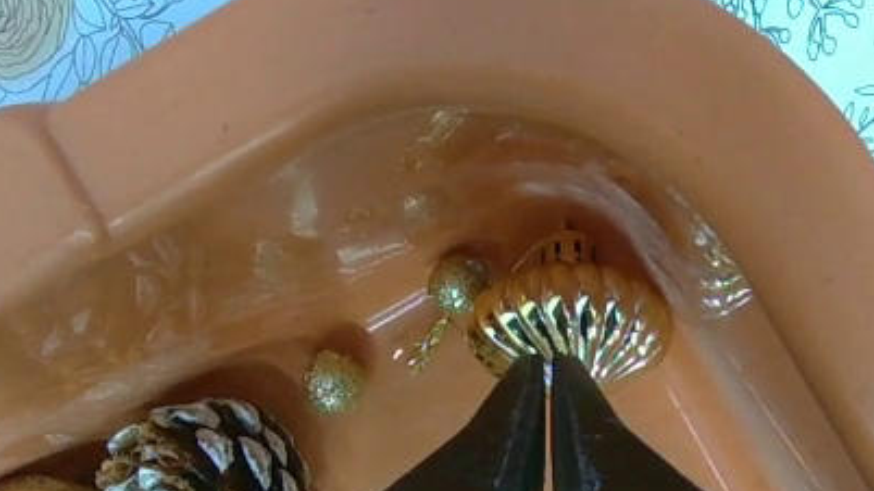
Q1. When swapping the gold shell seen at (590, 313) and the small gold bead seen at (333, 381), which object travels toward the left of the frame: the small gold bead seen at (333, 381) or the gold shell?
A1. The gold shell

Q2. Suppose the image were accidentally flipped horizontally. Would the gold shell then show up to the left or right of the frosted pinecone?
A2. Left

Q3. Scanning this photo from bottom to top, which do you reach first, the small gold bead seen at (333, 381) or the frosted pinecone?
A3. The frosted pinecone

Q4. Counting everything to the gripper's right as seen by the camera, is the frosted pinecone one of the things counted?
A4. No

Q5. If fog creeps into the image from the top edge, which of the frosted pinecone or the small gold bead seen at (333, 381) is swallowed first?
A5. The small gold bead

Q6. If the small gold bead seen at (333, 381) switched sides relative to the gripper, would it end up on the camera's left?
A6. No

